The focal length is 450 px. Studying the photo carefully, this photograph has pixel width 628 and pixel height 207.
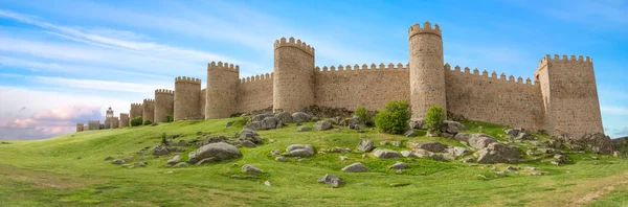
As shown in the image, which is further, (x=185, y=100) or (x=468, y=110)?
(x=185, y=100)

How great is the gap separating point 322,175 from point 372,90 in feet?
82.7

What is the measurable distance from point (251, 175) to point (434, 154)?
1142cm

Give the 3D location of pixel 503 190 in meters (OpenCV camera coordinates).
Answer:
(6.85, 3.15, 16.06)

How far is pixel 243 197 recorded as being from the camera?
51.4ft

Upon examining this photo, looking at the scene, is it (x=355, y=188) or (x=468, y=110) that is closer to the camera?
(x=355, y=188)

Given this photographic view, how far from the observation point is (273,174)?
67.4ft

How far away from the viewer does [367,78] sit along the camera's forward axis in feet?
149

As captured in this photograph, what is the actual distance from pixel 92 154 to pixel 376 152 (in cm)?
2117

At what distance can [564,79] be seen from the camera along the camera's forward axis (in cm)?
4328

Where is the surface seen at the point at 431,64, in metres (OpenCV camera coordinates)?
(10.61, -3.54, 40.12)

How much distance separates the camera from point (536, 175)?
2103 cm

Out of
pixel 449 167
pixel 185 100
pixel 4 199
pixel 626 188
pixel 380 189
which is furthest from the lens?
pixel 185 100

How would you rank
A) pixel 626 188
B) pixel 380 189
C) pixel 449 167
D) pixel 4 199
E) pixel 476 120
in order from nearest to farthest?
pixel 4 199 → pixel 626 188 → pixel 380 189 → pixel 449 167 → pixel 476 120

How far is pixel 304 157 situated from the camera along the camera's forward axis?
24984 millimetres

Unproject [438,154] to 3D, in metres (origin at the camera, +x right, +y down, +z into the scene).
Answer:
(7.41, 3.03, 26.59)

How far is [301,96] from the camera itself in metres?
44.8

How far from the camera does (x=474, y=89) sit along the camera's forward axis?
144 ft

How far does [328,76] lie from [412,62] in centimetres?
962

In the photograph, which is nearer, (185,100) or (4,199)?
(4,199)

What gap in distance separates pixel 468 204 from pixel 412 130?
2020 cm

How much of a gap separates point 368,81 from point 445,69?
297 inches

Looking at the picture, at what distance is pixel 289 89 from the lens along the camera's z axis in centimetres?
4425
